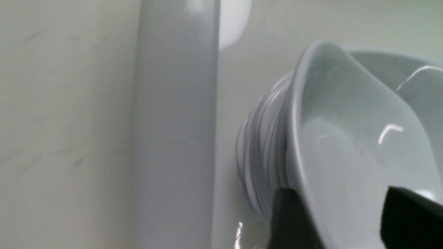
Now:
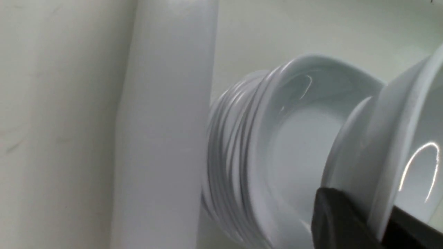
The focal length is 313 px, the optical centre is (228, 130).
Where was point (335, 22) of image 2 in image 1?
[397, 11]
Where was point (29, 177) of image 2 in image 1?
[86, 192]
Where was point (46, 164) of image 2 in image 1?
[101, 179]
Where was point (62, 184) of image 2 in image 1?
[115, 198]
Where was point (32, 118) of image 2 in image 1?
[89, 137]
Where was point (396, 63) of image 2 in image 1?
out of view
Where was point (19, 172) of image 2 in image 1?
[78, 188]
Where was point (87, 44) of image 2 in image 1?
[135, 66]
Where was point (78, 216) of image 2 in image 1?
[130, 229]
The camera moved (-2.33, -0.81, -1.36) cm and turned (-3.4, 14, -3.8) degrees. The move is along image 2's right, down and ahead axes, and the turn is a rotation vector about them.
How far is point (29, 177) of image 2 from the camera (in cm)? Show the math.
In image 1: (86, 192)
Lens distortion: small
Corrected for the turn = (86, 192) rotated by (3.4, -14, 3.8) degrees = (-22, 168)
Parallax in x = -22 - 29 = -51 px
Pixels from centre = -22 - 228 = -250 px
Depth = (focal length * move right - pixels from centre * move ahead) / parallax = (313 * (-2.33) - (-250) * (-1.36)) / (-51) = (-729.29 - 340) / (-51) = -1069.29 / (-51) = 21.0 cm
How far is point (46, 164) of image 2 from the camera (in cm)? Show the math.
In image 1: (101, 179)
Lens distortion: small
Corrected for the turn = (101, 179) rotated by (3.4, -14, 3.8) degrees = (-2, 153)
Parallax in x = -2 - 46 = -48 px
Pixels from centre = -2 - 228 = -230 px
Depth = (focal length * move right - pixels from centre * move ahead) / parallax = (313 * (-2.33) - (-230) * (-1.36)) / (-48) = (-729.29 - 312.8) / (-48) = -1042.09 / (-48) = 21.7 cm
